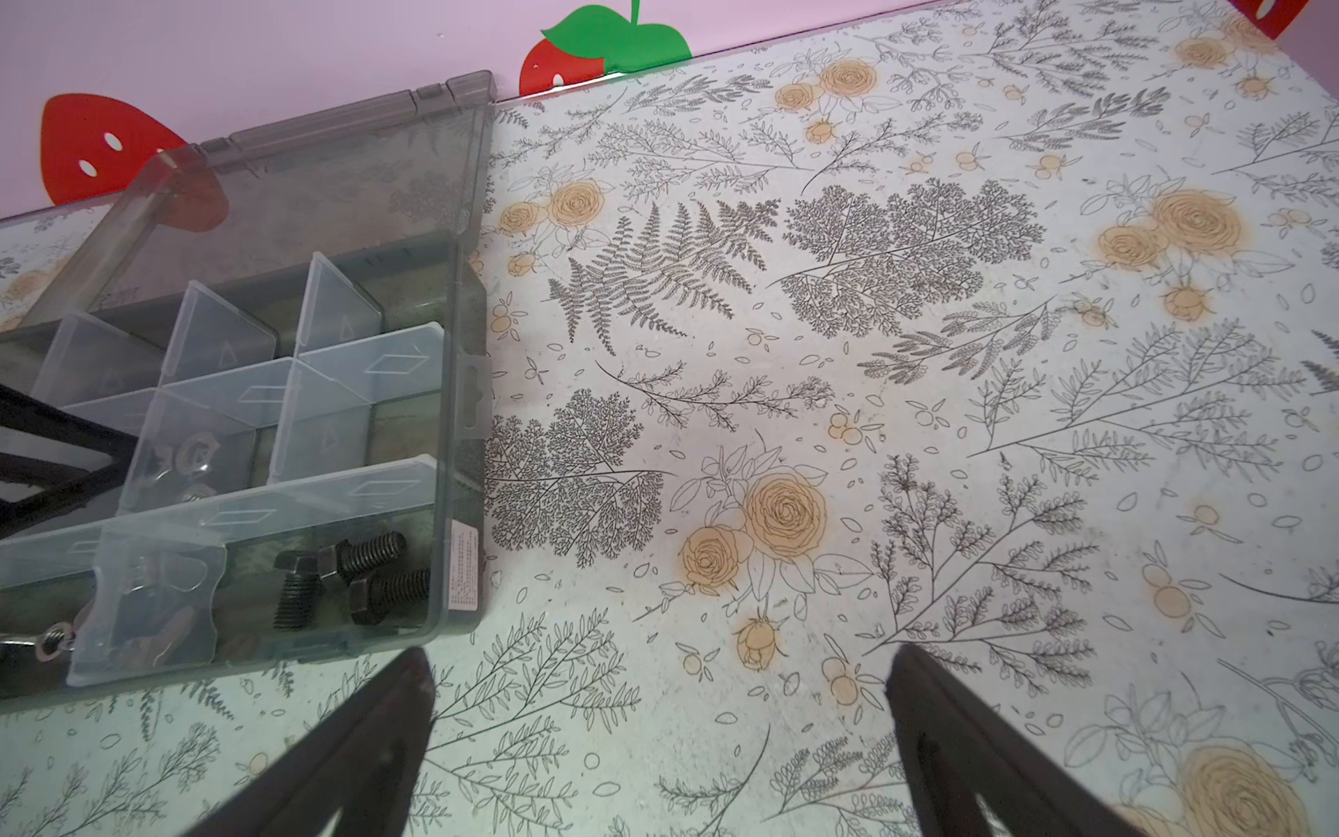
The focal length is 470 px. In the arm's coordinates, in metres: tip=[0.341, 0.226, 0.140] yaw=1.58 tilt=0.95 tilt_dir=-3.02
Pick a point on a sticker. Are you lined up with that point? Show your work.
Sticker: pixel (464, 572)
Spot straight below the gripper: (701, 667)
Gap right in the image: about -0.100 m
Gap up in the image: about 0.035 m
Image right, in the arm's axes = (cos(yaw), sin(yaw)) = (cos(1.58), sin(1.58)) = (-0.009, 1.000)
Image up, in the arm's axes = (-sin(yaw), cos(yaw)) = (-1.000, -0.009)
Move = gap right * image right + gap up * image up = -0.100 * (-0.009, 1.000) + 0.035 * (-1.000, -0.009) = (-0.034, -0.100) m
Target = tip + move = (0.341, 0.226) + (-0.034, -0.100) = (0.307, 0.126) m
Distance to move = sqrt((-0.034)^2 + (-0.100)^2) = 0.106 m
Lined up (within 0.02 m)? 0.106 >= 0.02, so no
